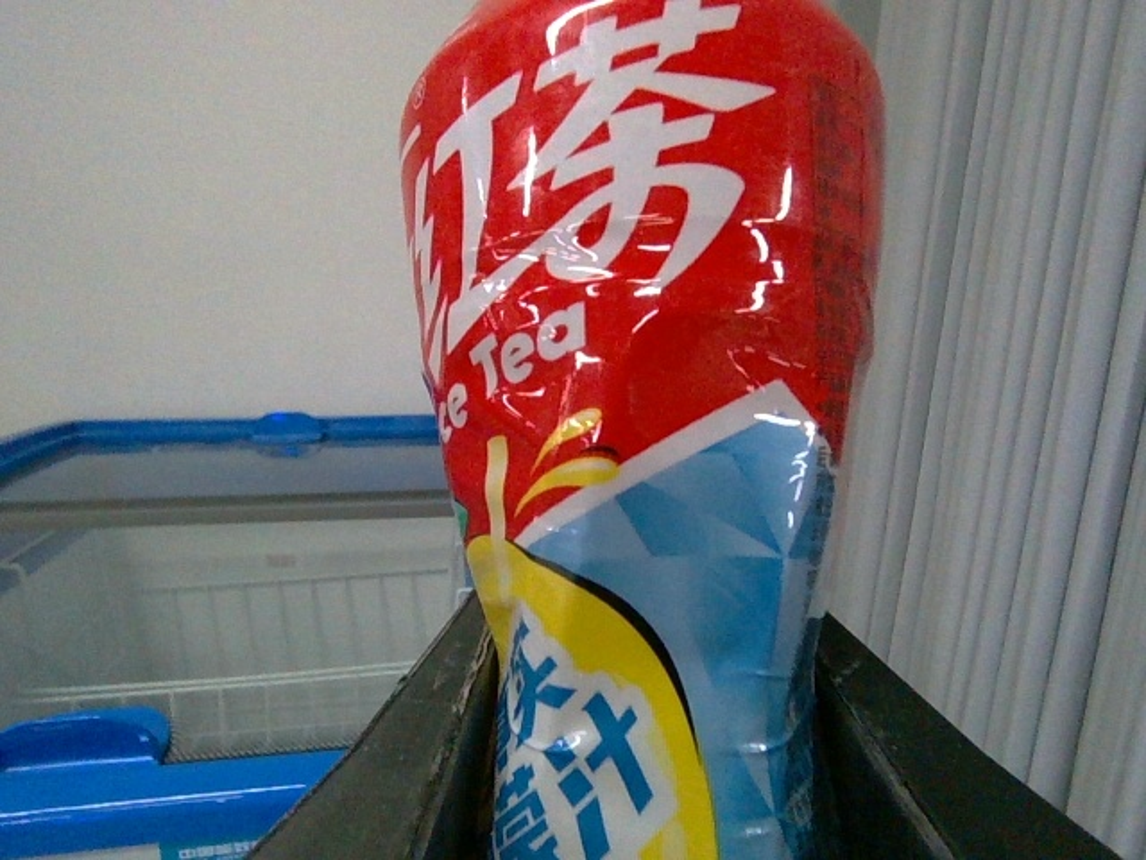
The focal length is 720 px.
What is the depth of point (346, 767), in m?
0.07
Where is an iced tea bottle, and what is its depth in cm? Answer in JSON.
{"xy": [654, 359], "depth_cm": 6.6}
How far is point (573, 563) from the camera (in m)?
0.07
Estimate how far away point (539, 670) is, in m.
0.07
